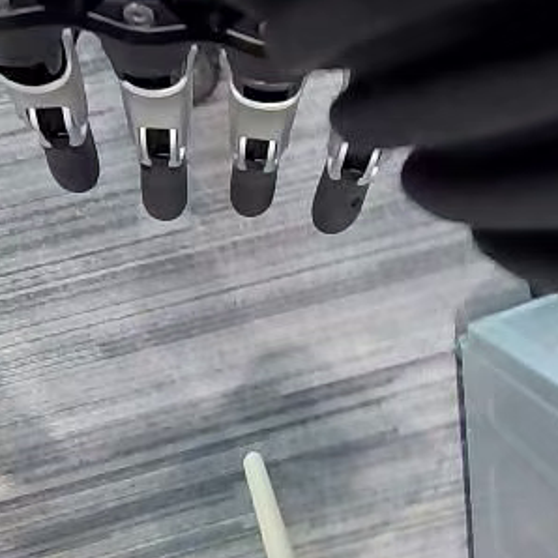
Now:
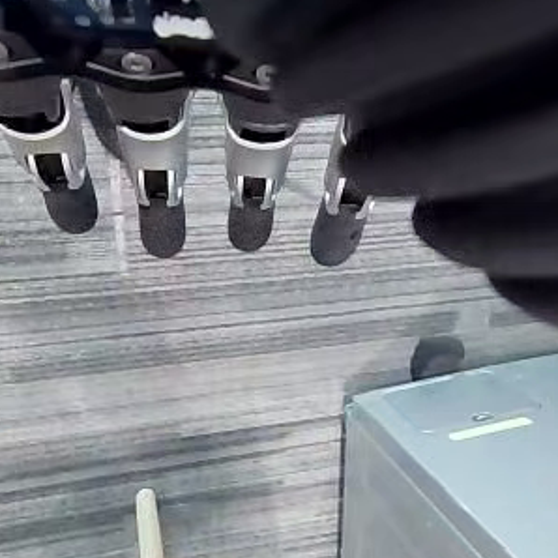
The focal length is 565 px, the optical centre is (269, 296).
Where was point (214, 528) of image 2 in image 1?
[329, 487]
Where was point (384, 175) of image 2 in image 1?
on the gripper
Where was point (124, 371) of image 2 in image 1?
[212, 335]
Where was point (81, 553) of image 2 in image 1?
[198, 524]
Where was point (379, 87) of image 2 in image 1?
on the gripper
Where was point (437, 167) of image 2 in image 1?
on the gripper
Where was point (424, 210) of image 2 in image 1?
on the gripper
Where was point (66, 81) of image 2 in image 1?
on the gripper
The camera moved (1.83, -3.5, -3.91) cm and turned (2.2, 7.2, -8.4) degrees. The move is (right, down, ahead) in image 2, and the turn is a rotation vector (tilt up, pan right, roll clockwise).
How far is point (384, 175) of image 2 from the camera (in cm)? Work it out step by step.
In image 1: it moves with the camera, so can't triangulate
Depth ≈ 8.0 cm
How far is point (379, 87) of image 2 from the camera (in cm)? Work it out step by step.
In image 1: it moves with the camera, so can't triangulate
Depth ≈ 7.0 cm
